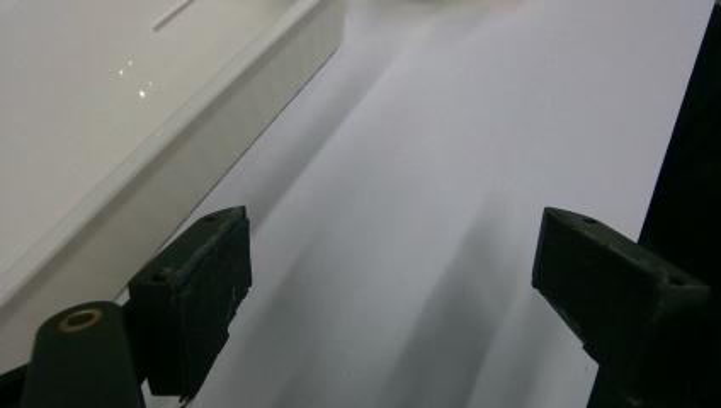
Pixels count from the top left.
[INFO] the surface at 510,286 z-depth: 122mm
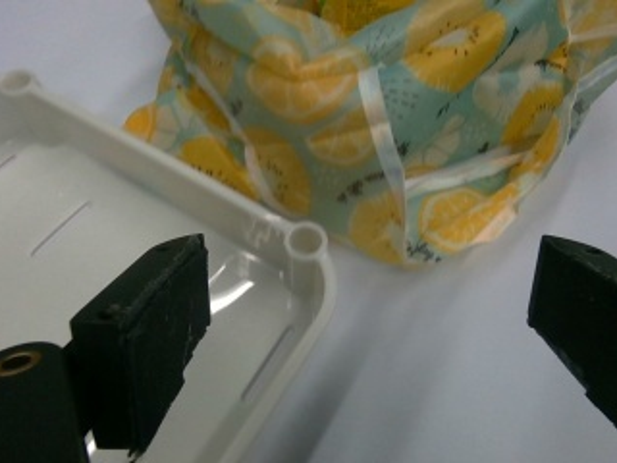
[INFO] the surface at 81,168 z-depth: 222mm
